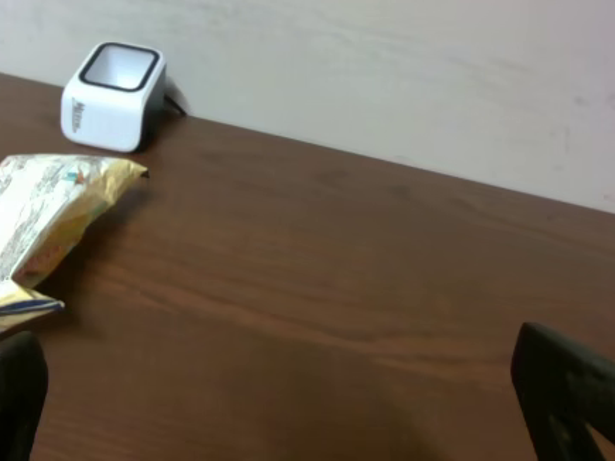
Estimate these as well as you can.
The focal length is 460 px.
> If the left half of the photo were blacked out, could you still see the white barcode scanner?
no
> If you kept only the pixel columns with index above width / 2, would the white barcode scanner still be visible?
no
